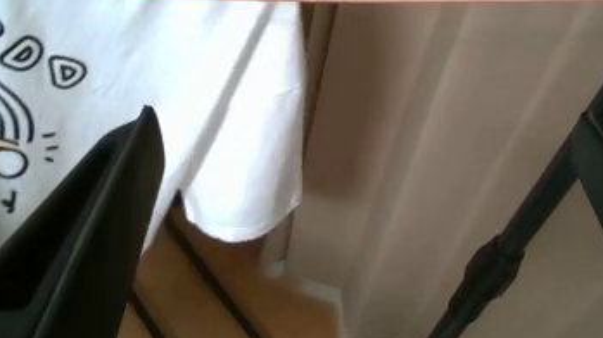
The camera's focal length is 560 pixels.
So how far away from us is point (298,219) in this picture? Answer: Approximately 1.25 metres.
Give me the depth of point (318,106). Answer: Approximately 1.00 metres.
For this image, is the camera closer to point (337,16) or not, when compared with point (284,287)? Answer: Yep.
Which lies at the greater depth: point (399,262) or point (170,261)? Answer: Point (170,261).
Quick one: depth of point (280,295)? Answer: Approximately 1.30 metres.
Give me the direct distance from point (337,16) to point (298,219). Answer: Approximately 0.53 metres.
